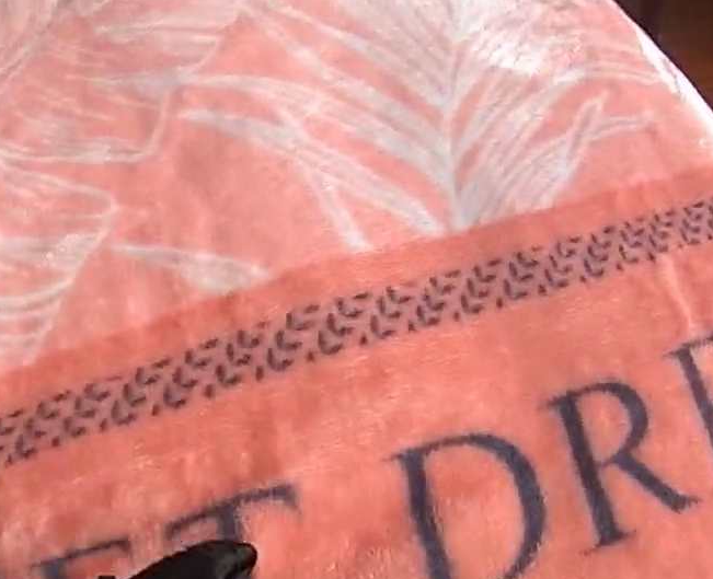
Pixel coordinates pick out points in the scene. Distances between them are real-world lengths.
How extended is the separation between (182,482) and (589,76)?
19.4 cm

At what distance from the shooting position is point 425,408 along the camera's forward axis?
159mm

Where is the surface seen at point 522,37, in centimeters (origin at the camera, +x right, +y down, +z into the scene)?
(6.6, -9.5, 23.5)

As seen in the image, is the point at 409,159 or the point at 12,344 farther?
the point at 409,159

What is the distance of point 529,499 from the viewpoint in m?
0.149

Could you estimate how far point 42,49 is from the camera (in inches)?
9.17

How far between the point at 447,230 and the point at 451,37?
0.290ft

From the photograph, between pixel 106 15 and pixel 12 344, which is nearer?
pixel 12 344

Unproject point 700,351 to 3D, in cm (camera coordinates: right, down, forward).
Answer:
(9.8, 1.1, 17.2)

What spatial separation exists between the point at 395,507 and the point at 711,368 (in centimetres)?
9.9

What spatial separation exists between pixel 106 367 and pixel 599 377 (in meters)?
0.127

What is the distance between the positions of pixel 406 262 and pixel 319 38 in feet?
0.320

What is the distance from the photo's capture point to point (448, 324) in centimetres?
17.1

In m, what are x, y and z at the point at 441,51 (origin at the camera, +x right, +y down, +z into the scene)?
(0.034, -0.084, 0.227)

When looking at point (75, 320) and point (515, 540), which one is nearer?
point (515, 540)

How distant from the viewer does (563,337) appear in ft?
0.561

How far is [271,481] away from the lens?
149 millimetres

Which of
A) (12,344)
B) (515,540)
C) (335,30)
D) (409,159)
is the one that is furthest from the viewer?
(335,30)

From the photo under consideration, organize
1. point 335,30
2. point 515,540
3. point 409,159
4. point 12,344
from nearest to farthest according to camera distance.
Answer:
point 515,540
point 12,344
point 409,159
point 335,30

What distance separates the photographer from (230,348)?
0.165m

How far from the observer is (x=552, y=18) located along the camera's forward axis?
0.244 meters

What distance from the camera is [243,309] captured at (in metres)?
0.171

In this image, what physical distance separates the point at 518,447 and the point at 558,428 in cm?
1.2
